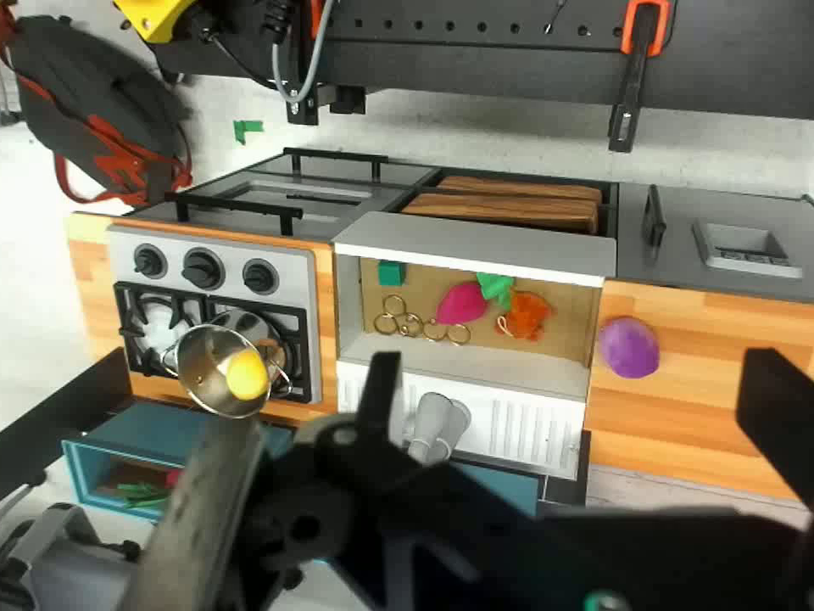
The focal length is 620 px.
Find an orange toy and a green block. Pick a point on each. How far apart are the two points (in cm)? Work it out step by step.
Orange toy: pixel (521, 323), depth ≈ 81.4 cm
Green block: pixel (389, 268), depth ≈ 83.5 cm
Offset in the image plane ≈ 18.9 cm
Depth offset = 83.5 - 81.4 = 2.1 cm
Total distance = √(offset in the image plane² + depth offset²) = √(18.9² + 2.1²) = 19.0 cm
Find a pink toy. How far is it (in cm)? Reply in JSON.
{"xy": [460, 308], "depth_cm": 82.1}
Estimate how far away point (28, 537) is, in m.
1.37
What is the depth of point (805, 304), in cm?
64.6
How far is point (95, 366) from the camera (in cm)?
89.3
